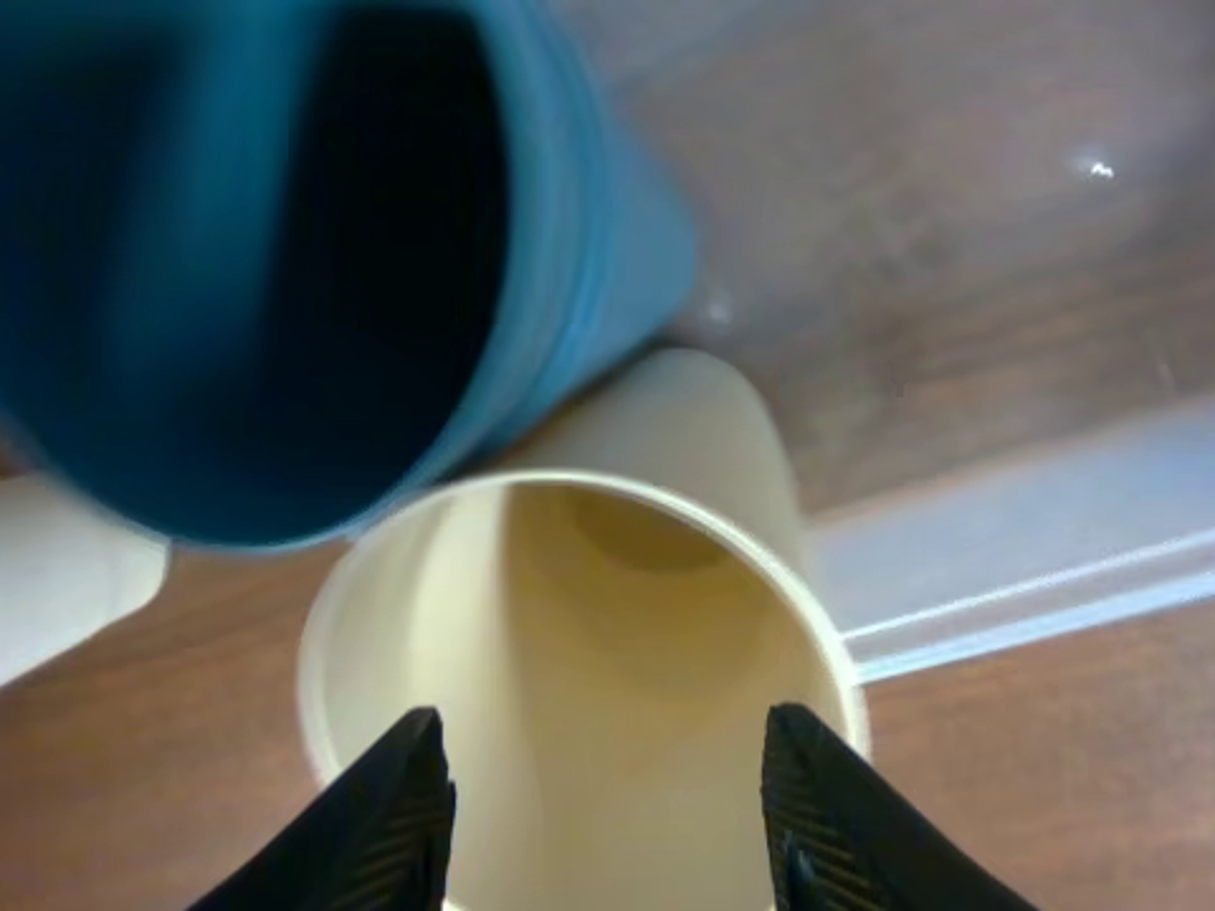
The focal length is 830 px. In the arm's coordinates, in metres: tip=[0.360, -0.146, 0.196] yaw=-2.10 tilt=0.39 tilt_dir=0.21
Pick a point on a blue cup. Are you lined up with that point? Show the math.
Blue cup: pixel (239, 337)
Spot straight below the gripper: (765, 461)
Offset right in the picture ~ -0.080 m
Offset up in the picture ~ 0.046 m
Picture right, in the arm's axes = (cos(yaw), sin(yaw)) = (cos(-2.10), sin(-2.10)) = (-0.505, -0.863)
Picture up, in the arm's axes = (-sin(yaw), cos(yaw)) = (0.863, -0.505)
Move = offset right * picture right + offset up * picture up = -0.080 * (-0.505, -0.863) + 0.046 * (0.863, -0.505) = (0.080, 0.046) m
New position = tip + move = (0.360, -0.146) + (0.080, 0.046) = (0.440, -0.100) m
Length of the move = sqrt(0.080**2 + 0.046**2) = 0.092 m
Lined up (within 0.02 m)? 0.092 >= 0.02, so no
